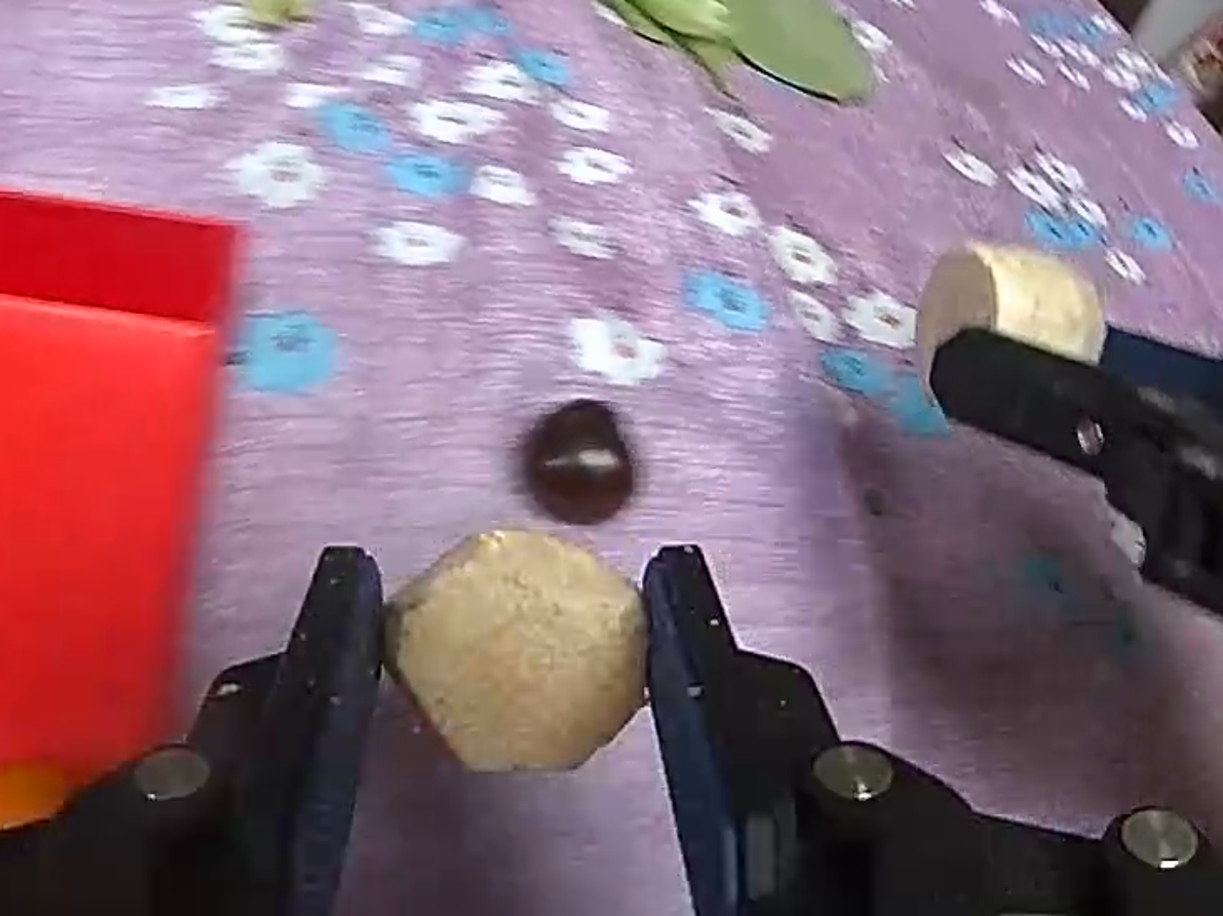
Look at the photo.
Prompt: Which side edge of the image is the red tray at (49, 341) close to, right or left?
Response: Left.

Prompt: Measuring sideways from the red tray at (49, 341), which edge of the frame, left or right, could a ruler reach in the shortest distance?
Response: Left.

